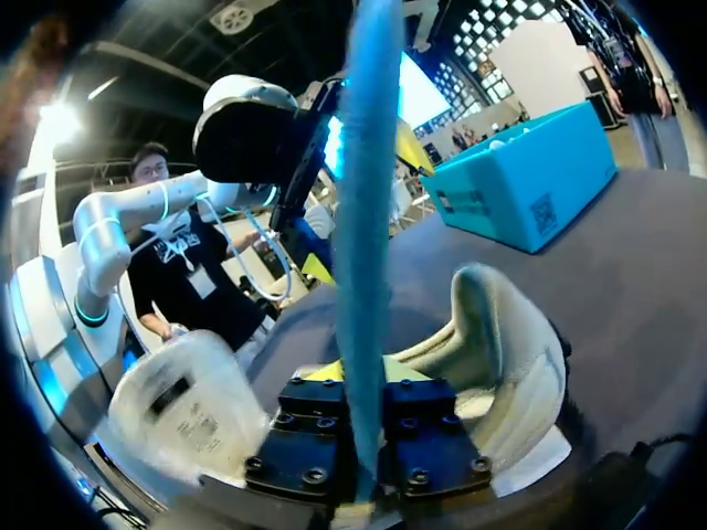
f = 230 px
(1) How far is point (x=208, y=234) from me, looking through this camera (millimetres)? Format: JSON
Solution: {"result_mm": 862}
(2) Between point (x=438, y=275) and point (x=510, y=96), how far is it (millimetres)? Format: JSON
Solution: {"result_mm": 6683}
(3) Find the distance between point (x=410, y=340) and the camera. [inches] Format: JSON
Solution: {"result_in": 10.7}
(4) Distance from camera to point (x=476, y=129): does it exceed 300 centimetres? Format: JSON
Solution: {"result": true}
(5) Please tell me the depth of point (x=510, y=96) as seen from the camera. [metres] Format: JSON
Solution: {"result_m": 3.838}
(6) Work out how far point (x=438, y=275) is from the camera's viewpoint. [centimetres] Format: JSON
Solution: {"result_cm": 37.3}
